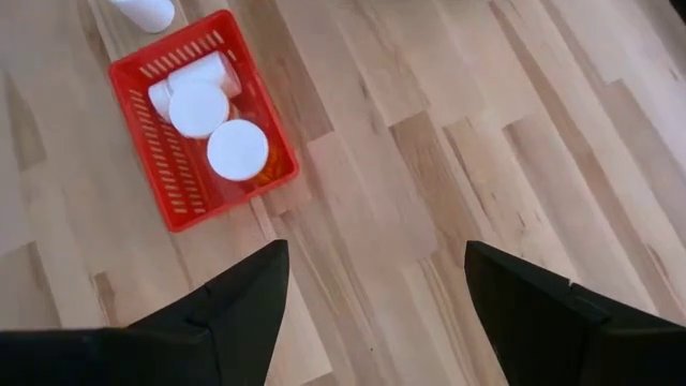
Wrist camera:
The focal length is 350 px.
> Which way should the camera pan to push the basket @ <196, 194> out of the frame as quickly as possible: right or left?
right
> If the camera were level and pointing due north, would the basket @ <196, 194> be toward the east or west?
west
